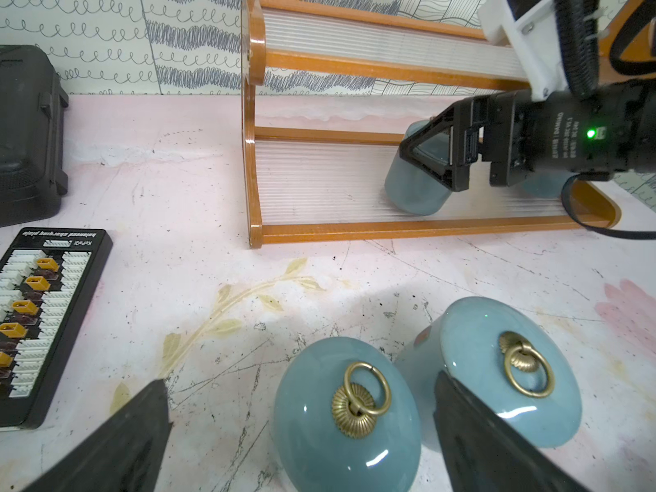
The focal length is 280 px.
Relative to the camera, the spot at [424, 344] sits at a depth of 192 millimetres.
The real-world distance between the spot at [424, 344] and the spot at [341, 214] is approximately 181 millimetres.
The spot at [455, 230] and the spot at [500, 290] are 77 millimetres apart.
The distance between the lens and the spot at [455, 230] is 331 millimetres.
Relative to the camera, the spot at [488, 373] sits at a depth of 159 millimetres.
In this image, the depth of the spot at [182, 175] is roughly 318 millimetres.
